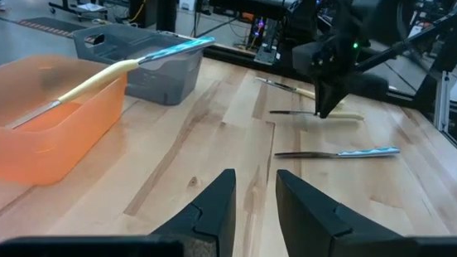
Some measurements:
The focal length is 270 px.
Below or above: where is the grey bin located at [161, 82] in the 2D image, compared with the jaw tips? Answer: above
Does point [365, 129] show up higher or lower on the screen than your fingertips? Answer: higher
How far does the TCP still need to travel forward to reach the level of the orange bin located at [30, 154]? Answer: 0.116 m
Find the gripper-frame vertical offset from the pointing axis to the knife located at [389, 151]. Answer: 0.124 m down
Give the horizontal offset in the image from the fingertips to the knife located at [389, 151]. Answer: 0.251 m to the right
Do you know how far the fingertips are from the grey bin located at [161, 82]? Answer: 0.361 m
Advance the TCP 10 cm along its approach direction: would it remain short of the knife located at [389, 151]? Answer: yes
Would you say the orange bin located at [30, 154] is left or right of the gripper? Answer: left
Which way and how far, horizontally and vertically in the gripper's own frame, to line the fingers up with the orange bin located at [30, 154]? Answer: 0.188 m to the left, 0.041 m down
